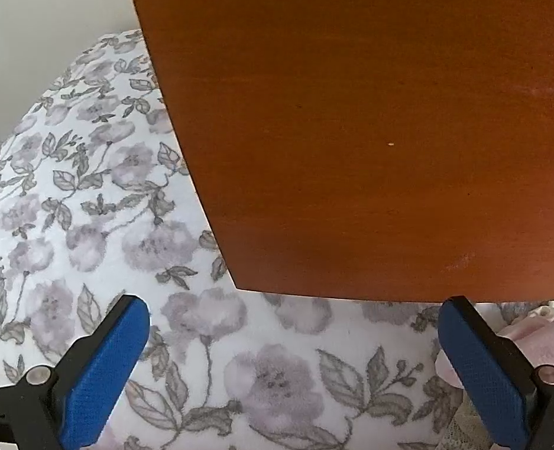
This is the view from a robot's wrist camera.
Quick check: how far is the spot at (329, 428) from the floral bedding seen at (104, 205)? I need it in cm. Return JSON. Answer: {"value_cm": 31.3}
Estimate the distance between the camera and the floral bedding seen at (104, 205). I need it in cm. Return JSON. Answer: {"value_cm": 36.8}
I want to know how far the spot at (509, 209) is from the camera. I need it in cm. Return JSON. Answer: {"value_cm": 9.7}
From where this photo was taken, how far away is the spot at (329, 428)? I need it in cm. Return JSON. Answer: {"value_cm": 23.4}
